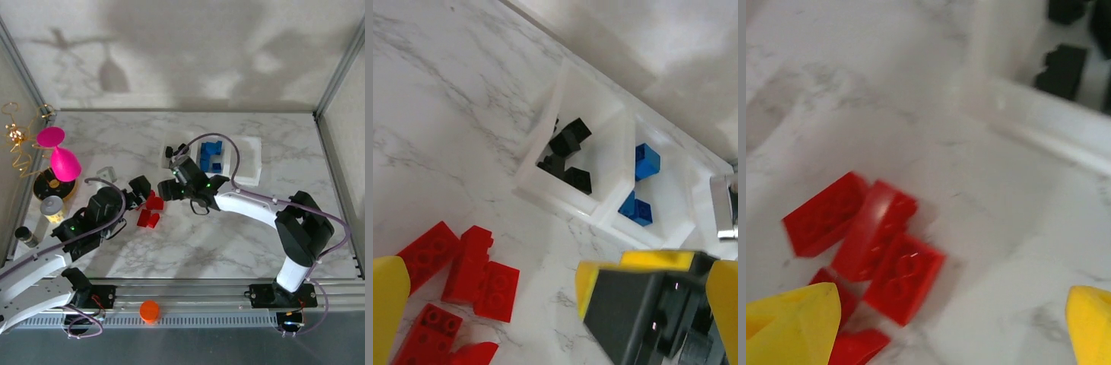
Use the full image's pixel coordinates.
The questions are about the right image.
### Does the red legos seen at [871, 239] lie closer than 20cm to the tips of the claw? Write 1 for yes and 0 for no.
1

